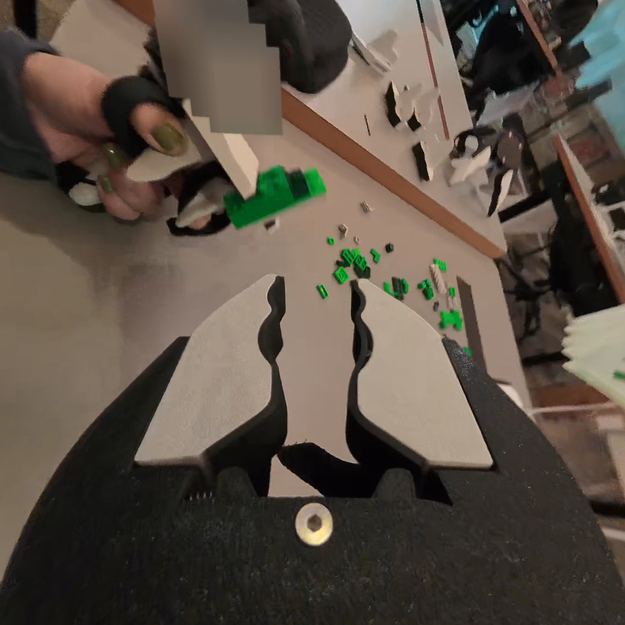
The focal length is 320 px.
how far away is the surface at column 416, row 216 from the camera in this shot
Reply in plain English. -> That's 52.9 cm.
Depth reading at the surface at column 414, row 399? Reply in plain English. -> Looks like 7.5 cm.
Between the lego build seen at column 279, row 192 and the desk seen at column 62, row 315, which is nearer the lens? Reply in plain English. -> Should be the lego build.
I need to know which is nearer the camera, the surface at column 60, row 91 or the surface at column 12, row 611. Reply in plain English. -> The surface at column 12, row 611 is the nearer one.
